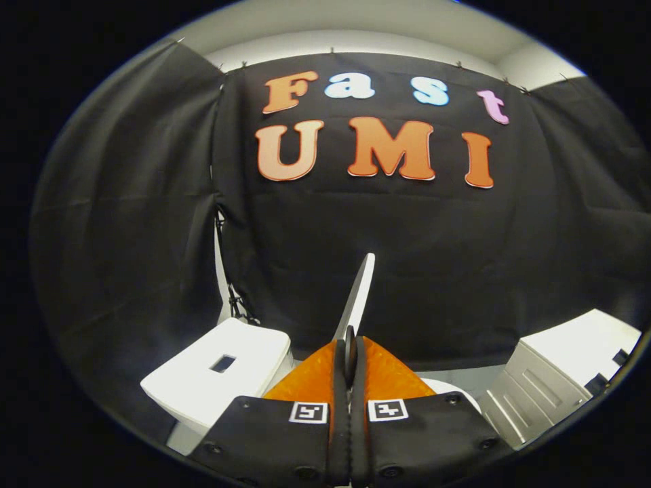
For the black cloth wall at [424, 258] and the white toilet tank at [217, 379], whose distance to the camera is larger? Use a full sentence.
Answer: Between the black cloth wall at [424, 258] and the white toilet tank at [217, 379], the object deeper in the scene is the black cloth wall.
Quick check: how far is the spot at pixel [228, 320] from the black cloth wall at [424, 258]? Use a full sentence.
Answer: The distance separating the spot at pixel [228, 320] and the black cloth wall at [424, 258] is roughly 82.1 centimetres.
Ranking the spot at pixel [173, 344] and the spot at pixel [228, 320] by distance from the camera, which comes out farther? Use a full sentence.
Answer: Measured from the camera, the farther of the spot at pixel [173, 344] and the spot at pixel [228, 320] is the spot at pixel [173, 344].
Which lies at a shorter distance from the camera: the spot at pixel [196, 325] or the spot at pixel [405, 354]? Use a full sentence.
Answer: Checking the spot at pixel [196, 325] against the spot at pixel [405, 354], the one with less depth is the spot at pixel [196, 325].
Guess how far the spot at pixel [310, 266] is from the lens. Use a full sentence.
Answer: The distance from the camera to the spot at pixel [310, 266] is 105.8 centimetres.
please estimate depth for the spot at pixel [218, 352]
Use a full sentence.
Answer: The camera is separated from the spot at pixel [218, 352] by 36.2 centimetres.
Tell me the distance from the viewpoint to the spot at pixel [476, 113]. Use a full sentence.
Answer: From where the picture was taken, the spot at pixel [476, 113] is about 75.0 centimetres away.
